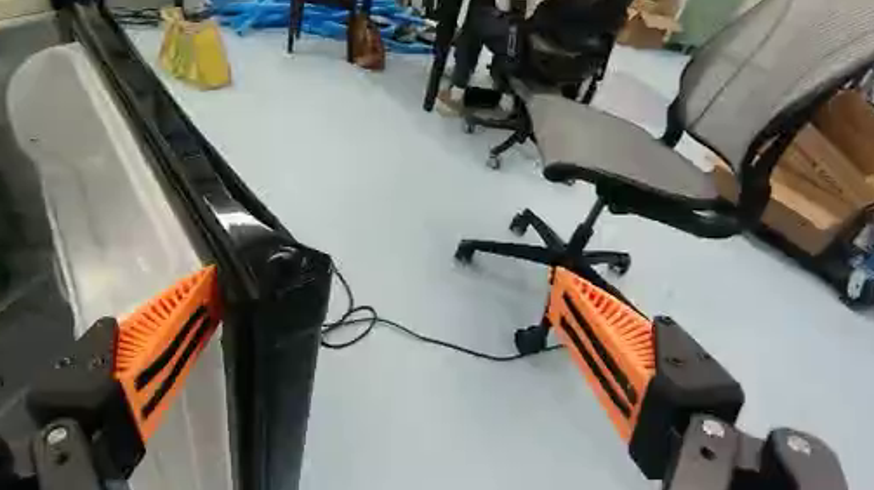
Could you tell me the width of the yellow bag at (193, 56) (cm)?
Just about 34.5 centimeters.

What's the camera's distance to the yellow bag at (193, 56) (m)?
Approximately 2.166 meters.

